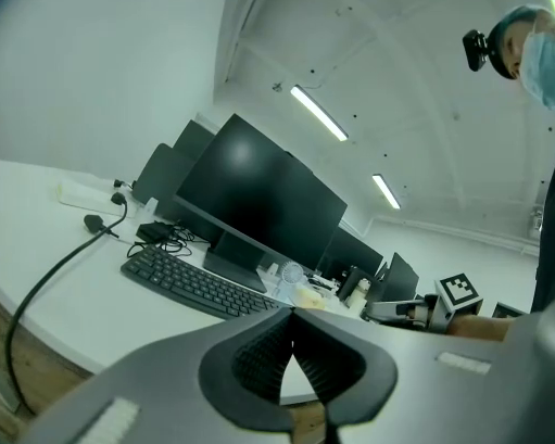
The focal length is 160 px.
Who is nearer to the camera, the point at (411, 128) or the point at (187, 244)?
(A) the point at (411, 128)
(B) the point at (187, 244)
B
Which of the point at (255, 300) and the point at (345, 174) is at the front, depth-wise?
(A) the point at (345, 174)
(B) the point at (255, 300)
B
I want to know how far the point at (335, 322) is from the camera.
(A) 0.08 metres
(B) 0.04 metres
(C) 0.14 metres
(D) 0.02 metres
A
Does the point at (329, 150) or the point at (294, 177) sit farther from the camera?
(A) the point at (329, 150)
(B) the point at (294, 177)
A
